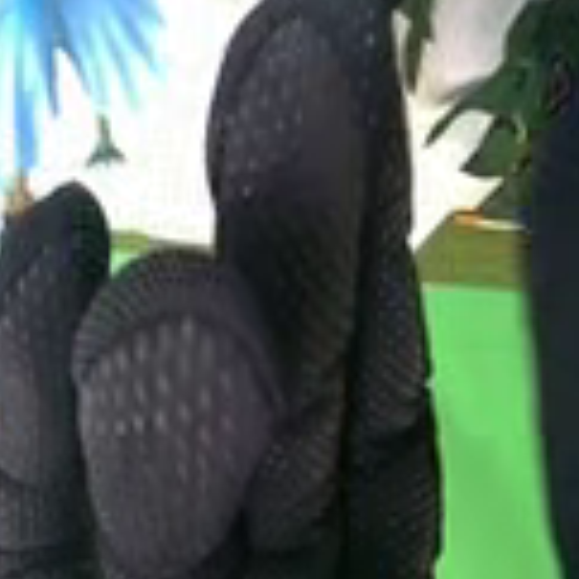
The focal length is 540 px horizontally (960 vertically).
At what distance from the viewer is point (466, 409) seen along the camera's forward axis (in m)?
1.113

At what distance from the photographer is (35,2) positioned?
7.6 cm

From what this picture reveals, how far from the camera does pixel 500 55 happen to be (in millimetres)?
125

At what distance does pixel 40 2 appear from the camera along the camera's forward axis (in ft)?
0.252

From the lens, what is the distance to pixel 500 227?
24.2 centimetres

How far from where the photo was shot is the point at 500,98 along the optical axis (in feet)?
0.451

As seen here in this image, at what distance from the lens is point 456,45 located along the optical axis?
0.123 metres

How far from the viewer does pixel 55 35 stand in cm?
7.8

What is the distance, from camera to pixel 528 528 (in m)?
1.133
